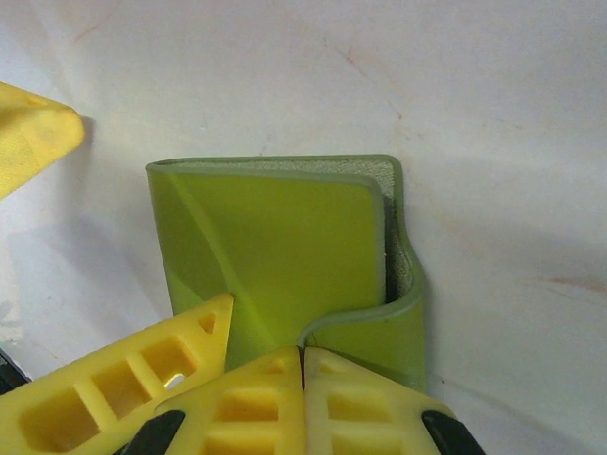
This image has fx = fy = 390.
[request] Work out whether the point at (544, 90) or the card holder at (281, 250) is the more distant one. Return JSON.
[reply] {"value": "card holder at (281, 250)"}
[request] Camera distance of the point at (294, 250)? In cm, please. Return JSON.
[reply] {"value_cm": 9.3}
[request] From this vantage point, how far off is the point at (396, 298)? In cm, please. Return JSON.
[reply] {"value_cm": 9.2}
